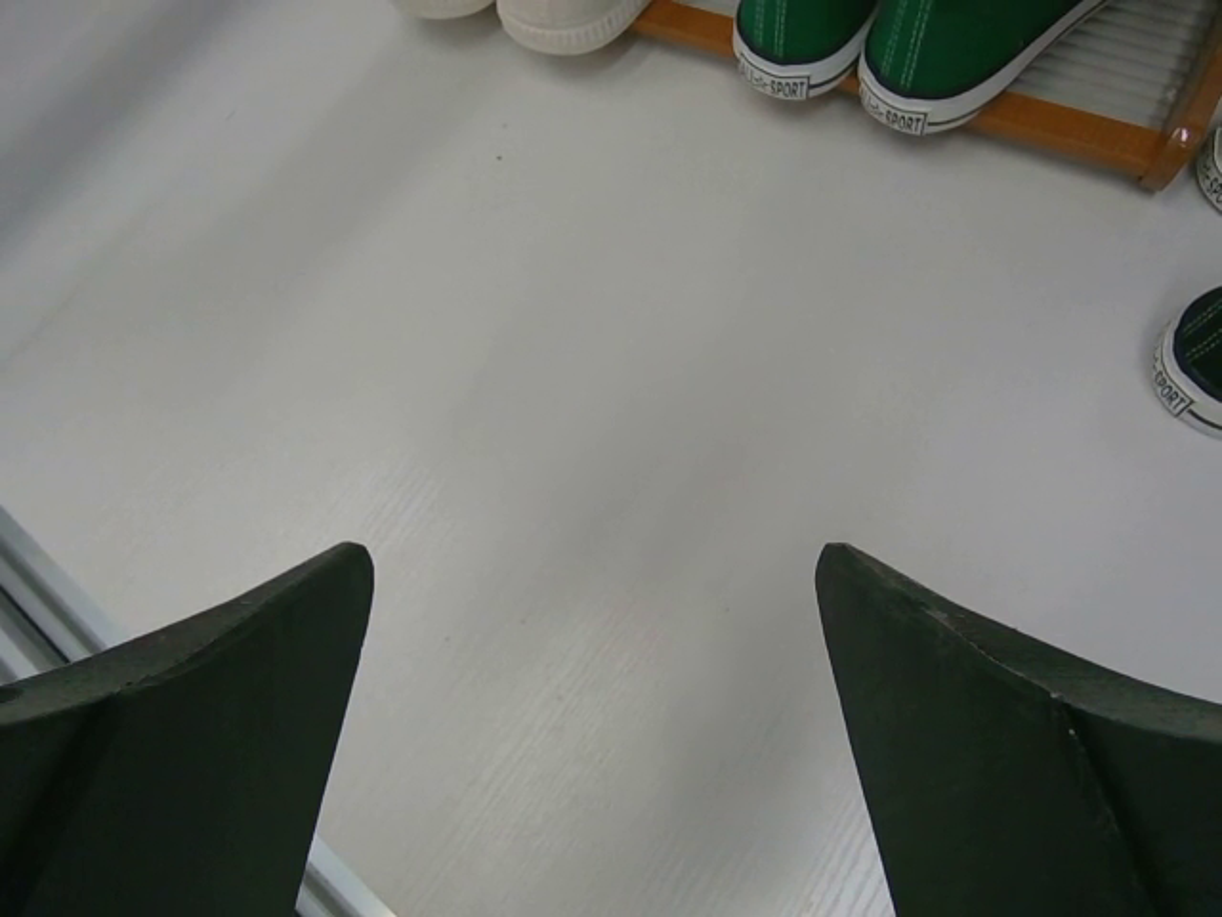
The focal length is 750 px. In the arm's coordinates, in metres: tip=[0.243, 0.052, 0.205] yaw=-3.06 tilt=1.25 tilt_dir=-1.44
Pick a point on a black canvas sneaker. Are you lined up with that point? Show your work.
Black canvas sneaker: pixel (1190, 348)
Spot straight below the gripper: (668, 672)
Error right in the image ≈ 0.221 m
Error up in the image ≈ 0.118 m
Image right, in the arm's axes = (cos(yaw), sin(yaw)) = (cos(-3.06), sin(-3.06)) = (-0.997, -0.082)
Image up, in the arm's axes = (-sin(yaw), cos(yaw)) = (0.082, -0.997)
Move = error right × image right + error up × image up = 0.221 × (-0.997, -0.082) + 0.118 × (0.082, -0.997) = (-0.211, -0.136) m
New position = tip + move = (0.243, 0.052) + (-0.211, -0.136) = (0.032, -0.084) m
Length of the move = √((-0.211)² + (-0.136)²) = 0.251 m
Lined up (within 0.02 m)? 0.251 ≥ 0.02, so no
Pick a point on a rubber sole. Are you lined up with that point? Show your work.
Rubber sole: pixel (913, 115)
Spot straight below the gripper: (668, 672)
Error right in the image ≈ 0.130 m
Error up in the image ≈ 0.250 m
Image right, in the arm's axes = (cos(yaw), sin(yaw)) = (cos(-3.06), sin(-3.06)) = (-0.997, -0.082)
Image up, in the arm's axes = (-sin(yaw), cos(yaw)) = (0.082, -0.997)
Move = error right × image right + error up × image up = 0.130 × (-0.997, -0.082) + 0.250 × (0.082, -0.997) = (-0.109, -0.260) m
New position = tip + move = (0.243, 0.052) + (-0.109, -0.260) = (0.134, -0.208) m
Length of the move = √((-0.109)² + (-0.260)²) = 0.282 m
Lined up (within 0.02 m)? 0.282 ≥ 0.02, so no
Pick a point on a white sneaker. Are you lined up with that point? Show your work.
White sneaker: pixel (587, 33)
Spot straight below the gripper: (668, 672)
Error right in the image ≈ -0.031 m
Error up in the image ≈ 0.337 m
Image right, in the arm's axes = (cos(yaw), sin(yaw)) = (cos(-3.06), sin(-3.06)) = (-0.997, -0.082)
Image up, in the arm's axes = (-sin(yaw), cos(yaw)) = (0.082, -0.997)
Move = error right × image right + error up × image up = -0.031 × (-0.997, -0.082) + 0.337 × (0.082, -0.997) = (0.059, -0.333) m
New position = tip + move = (0.243, 0.052) + (0.059, -0.333) = (0.302, -0.281) m
Length of the move = √(0.059² + (-0.333)²) = 0.338 m
Lined up (within 0.02 m)? 0.338 ≥ 0.02, so no
